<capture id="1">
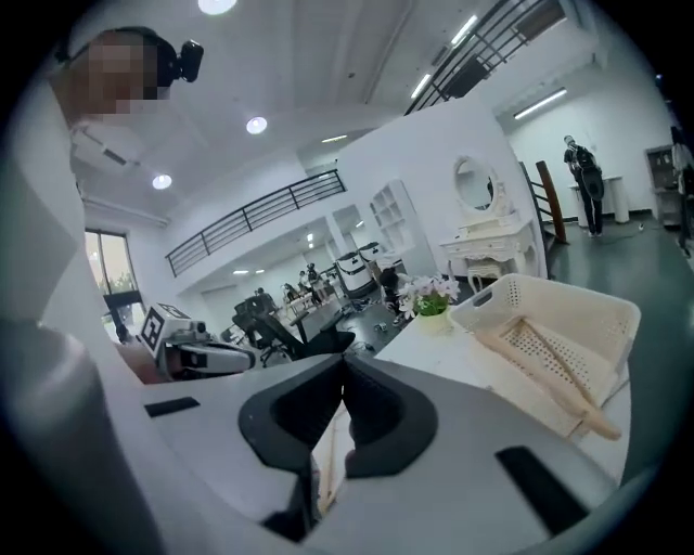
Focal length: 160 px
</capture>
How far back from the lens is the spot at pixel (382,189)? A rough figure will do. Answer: 2.7 m
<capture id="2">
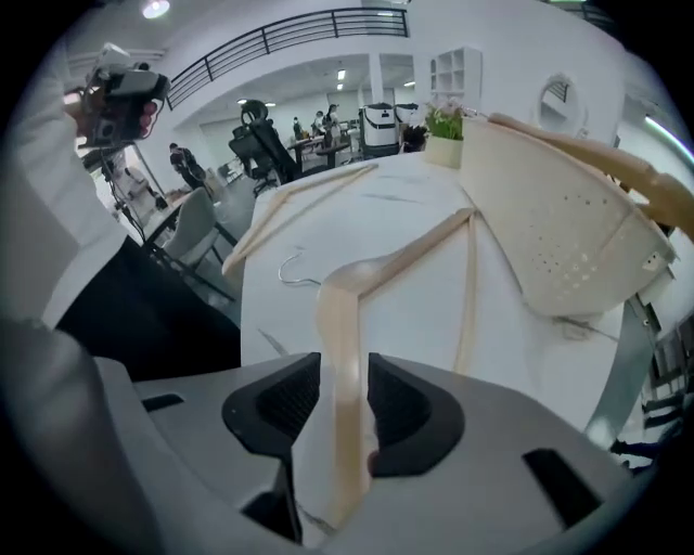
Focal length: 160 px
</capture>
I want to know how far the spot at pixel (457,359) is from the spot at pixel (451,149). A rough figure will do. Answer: 0.5 m
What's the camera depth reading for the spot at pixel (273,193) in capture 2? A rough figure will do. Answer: 0.4 m
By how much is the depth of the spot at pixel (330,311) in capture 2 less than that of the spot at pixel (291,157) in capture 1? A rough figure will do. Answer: 4.3 m
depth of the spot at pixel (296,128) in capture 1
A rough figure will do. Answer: 4.2 m
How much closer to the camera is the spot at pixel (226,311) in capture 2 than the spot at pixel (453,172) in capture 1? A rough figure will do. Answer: 0.4 m
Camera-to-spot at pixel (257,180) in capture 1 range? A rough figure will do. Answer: 4.3 m
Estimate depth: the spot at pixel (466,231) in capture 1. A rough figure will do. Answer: 1.6 m
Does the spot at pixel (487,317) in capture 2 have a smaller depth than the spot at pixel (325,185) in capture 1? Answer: Yes
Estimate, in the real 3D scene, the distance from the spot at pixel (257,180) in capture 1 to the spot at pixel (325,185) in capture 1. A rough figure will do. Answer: 2.2 m
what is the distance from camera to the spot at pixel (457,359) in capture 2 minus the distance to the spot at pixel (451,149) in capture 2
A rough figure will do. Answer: -0.2 m
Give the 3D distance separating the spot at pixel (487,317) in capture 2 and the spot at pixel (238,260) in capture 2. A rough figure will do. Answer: 0.3 m
